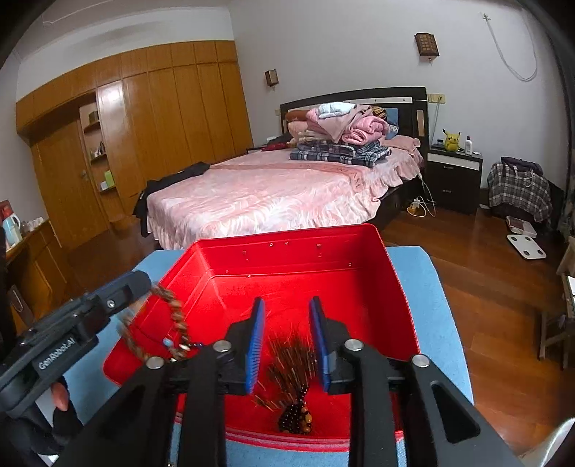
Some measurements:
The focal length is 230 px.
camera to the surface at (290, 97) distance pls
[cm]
It's roughly 265.7 cm from the lens.
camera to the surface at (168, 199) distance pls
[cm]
It's roughly 111.5 cm from the lens.
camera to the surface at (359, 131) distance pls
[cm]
It's roughly 108.5 cm from the lens.
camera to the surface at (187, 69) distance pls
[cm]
It's roughly 244.4 cm from the lens.
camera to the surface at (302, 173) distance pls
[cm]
It's roughly 107.9 cm from the lens.
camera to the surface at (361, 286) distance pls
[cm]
It's roughly 26.0 cm from the lens.
